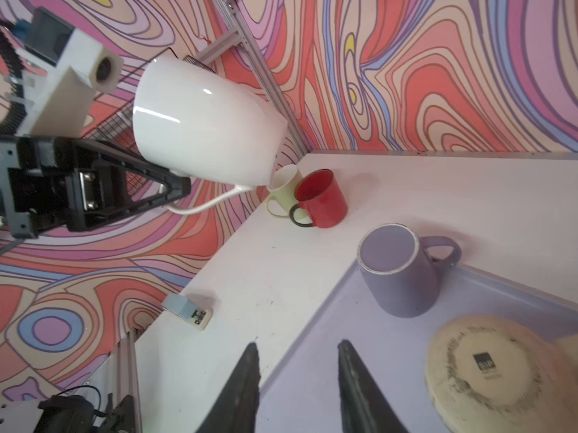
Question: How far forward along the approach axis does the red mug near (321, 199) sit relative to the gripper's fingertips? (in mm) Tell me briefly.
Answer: 361 millimeters in the pointing direction.

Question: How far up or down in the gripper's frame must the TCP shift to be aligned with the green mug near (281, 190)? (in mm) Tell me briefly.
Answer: You'd move 102 millimeters down.

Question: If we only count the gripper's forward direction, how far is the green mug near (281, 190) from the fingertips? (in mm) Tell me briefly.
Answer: Still 429 millimeters.

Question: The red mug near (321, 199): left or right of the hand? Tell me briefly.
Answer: right

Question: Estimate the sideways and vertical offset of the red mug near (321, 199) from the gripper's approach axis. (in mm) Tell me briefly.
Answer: The gripper should go 57 millimeters right and 94 millimeters down.

